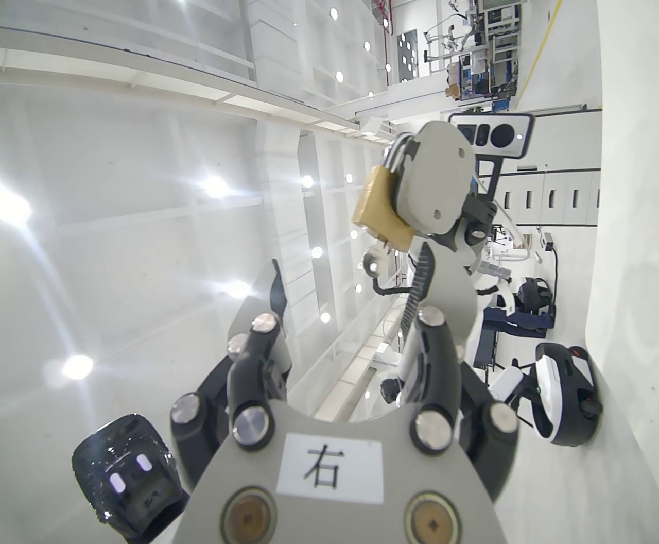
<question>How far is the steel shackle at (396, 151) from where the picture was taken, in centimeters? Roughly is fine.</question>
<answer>13 centimeters</answer>
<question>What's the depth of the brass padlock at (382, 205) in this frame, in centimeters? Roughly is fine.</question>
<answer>13 centimeters</answer>
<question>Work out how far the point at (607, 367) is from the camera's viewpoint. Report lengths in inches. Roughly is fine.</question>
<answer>13 inches</answer>
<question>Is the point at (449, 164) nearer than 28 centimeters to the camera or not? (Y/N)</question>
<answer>Y</answer>
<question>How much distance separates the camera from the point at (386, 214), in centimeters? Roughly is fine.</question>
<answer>13 centimeters</answer>
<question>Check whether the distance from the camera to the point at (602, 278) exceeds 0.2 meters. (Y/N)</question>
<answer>Y</answer>
